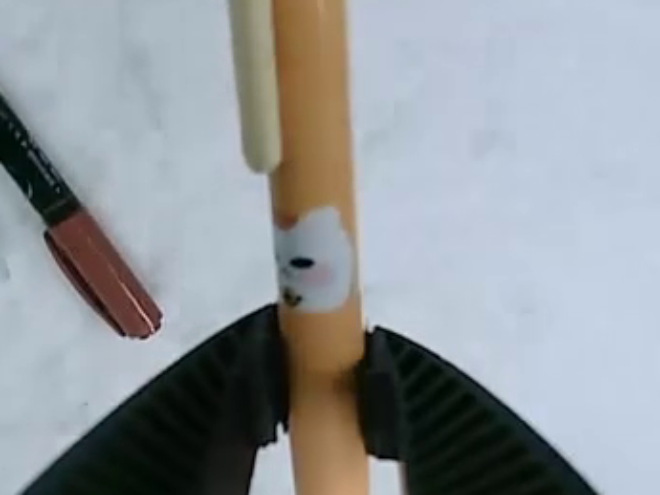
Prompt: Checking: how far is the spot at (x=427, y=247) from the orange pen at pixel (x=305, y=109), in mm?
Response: That's roughly 168 millimeters.

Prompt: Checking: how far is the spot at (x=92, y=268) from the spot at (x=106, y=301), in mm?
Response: That's roughly 10 millimeters.

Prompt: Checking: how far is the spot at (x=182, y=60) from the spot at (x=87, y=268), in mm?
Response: That's roughly 64 millimeters.

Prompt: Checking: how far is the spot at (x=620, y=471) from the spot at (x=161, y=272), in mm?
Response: That's roughly 177 millimeters.

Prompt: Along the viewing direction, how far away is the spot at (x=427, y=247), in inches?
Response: About 10.7 inches.

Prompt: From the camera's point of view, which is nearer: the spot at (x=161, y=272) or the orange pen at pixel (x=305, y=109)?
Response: The orange pen at pixel (x=305, y=109) is nearer the lens.

